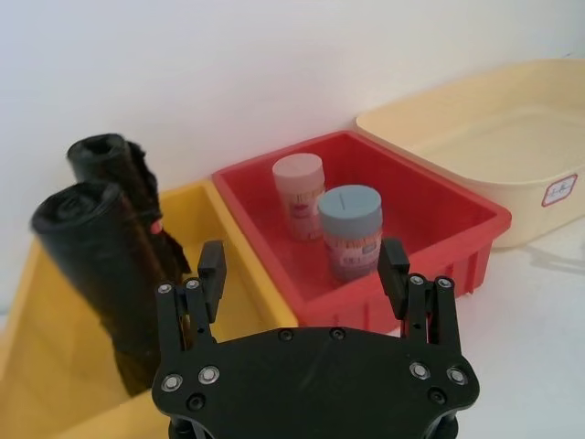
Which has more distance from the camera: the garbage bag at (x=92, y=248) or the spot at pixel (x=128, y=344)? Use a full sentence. Comparing the garbage bag at (x=92, y=248) and the spot at pixel (x=128, y=344), the more distant object is the spot at pixel (x=128, y=344).
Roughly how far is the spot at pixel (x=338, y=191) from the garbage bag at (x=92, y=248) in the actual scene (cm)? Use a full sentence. Between the spot at pixel (x=338, y=191) and the garbage bag at (x=92, y=248), the distance is 19.3 centimeters.
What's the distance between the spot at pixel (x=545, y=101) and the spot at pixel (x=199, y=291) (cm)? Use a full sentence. The actual distance between the spot at pixel (x=545, y=101) and the spot at pixel (x=199, y=291) is close to 64.0 centimeters.
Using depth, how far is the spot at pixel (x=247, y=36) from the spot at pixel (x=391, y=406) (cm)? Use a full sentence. distance from the spot at pixel (x=247, y=36) to the spot at pixel (x=391, y=406) is roughly 37.0 centimeters
